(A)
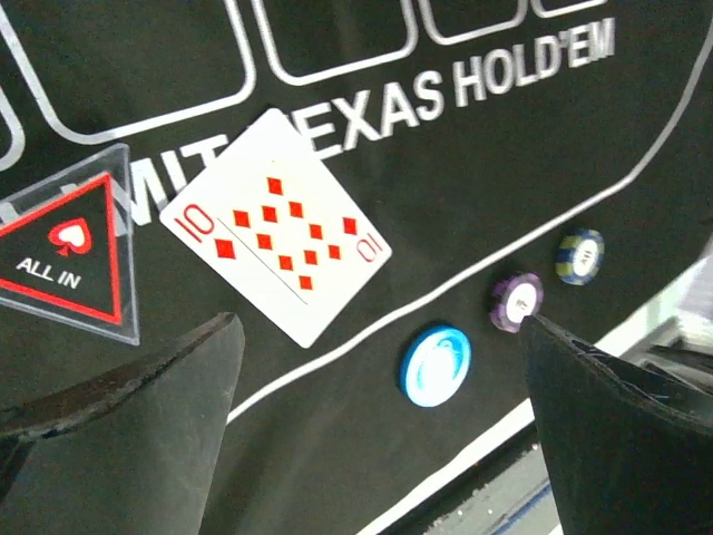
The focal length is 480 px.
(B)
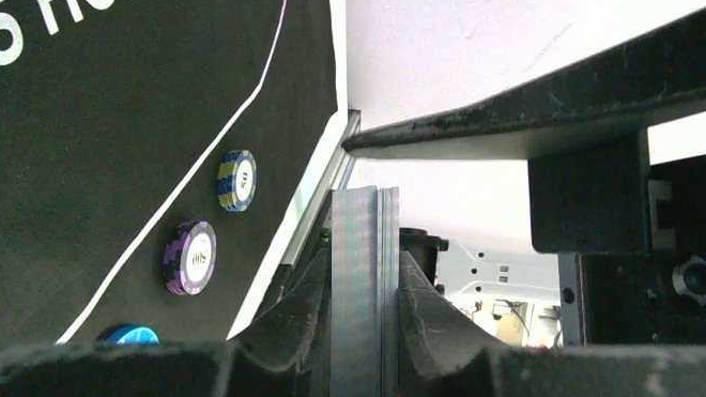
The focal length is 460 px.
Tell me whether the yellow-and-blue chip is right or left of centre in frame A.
right

